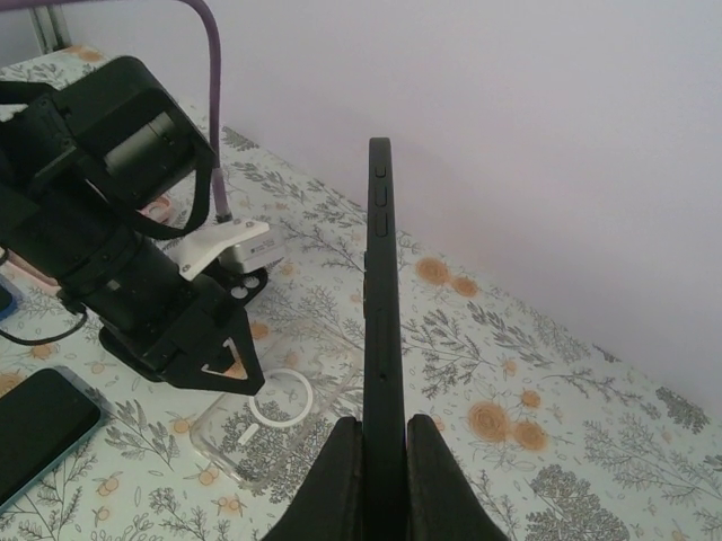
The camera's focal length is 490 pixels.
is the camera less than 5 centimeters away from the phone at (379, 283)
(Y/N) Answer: N
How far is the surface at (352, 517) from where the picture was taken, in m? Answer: 0.060 meters
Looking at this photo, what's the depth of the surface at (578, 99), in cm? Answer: 39.5 centimeters
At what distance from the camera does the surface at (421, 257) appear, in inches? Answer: 22.2 inches
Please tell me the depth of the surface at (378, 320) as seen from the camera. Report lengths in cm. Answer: 10.9 centimeters
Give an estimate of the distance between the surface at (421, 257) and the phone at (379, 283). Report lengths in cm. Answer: 45.2 centimeters
